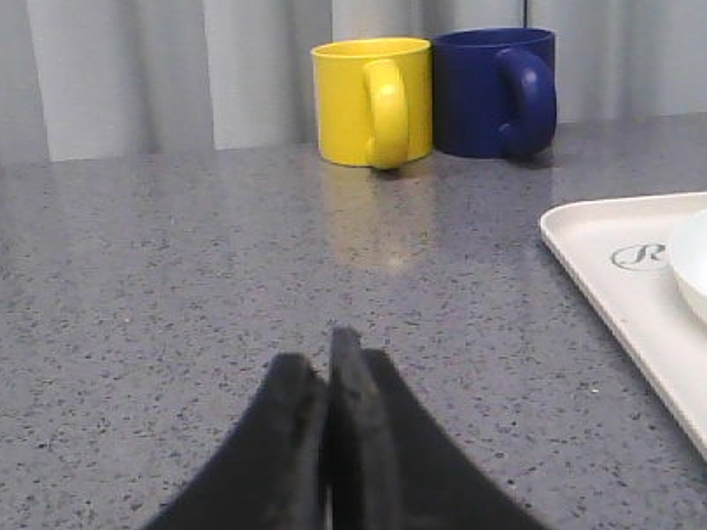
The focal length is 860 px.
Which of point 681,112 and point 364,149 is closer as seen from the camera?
point 364,149

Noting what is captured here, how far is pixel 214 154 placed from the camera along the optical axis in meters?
0.69

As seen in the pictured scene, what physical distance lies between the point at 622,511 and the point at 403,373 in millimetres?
103

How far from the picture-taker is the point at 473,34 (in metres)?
0.66

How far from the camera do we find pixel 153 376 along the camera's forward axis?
0.35 metres

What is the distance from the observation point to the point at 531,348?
0.35 meters

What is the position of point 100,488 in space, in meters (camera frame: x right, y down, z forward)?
(-0.082, 0.072, 0.281)

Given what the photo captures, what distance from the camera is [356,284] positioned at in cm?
41.8

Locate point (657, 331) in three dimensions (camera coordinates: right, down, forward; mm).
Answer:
(122, 26, 353)

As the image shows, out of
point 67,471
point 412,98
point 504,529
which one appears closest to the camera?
point 504,529

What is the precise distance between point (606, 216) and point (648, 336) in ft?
0.44

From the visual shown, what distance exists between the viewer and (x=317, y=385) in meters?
0.11

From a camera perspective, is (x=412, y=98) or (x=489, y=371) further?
(x=412, y=98)

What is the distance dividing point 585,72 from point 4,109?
0.48 m

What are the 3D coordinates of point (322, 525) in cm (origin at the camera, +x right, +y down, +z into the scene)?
(-0.4, 3.0, 10.2)

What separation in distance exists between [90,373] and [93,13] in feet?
1.32

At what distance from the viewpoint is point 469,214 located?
504 millimetres

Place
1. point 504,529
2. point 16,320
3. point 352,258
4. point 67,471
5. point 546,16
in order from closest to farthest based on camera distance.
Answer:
point 504,529
point 67,471
point 16,320
point 352,258
point 546,16

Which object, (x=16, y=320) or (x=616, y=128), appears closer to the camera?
(x=16, y=320)

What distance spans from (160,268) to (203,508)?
0.39 m

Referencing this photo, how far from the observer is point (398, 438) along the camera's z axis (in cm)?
9.4

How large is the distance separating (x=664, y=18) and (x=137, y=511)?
577mm

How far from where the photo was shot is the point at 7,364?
364mm
